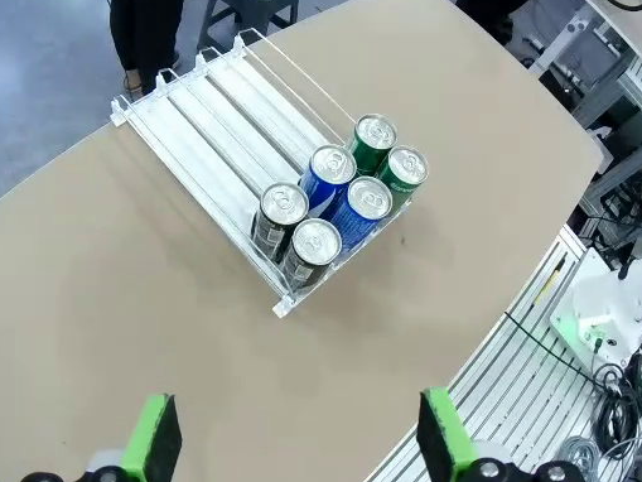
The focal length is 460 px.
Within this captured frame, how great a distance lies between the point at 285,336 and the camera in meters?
0.552

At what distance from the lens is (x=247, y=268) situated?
57.2cm

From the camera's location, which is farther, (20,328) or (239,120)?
(239,120)

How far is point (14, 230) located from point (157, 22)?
2.938 ft

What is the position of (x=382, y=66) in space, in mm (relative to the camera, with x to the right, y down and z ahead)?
(112, -313, 770)

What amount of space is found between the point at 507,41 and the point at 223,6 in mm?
1640

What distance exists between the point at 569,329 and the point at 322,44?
724 millimetres

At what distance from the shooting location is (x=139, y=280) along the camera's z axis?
530 mm

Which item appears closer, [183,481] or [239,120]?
[183,481]

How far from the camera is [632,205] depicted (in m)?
1.738

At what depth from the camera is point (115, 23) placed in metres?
1.260

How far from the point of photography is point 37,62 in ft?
5.174

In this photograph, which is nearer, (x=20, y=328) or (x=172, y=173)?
(x=20, y=328)

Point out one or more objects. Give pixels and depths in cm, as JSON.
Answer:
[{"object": "dispenser", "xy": [211, 129], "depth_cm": 62.8}]

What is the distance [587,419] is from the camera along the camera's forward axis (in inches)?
30.39

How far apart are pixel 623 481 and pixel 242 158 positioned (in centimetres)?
101.2

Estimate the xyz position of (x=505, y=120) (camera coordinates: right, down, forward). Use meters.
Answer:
(0.354, -0.232, 0.803)

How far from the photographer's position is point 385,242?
63.6cm
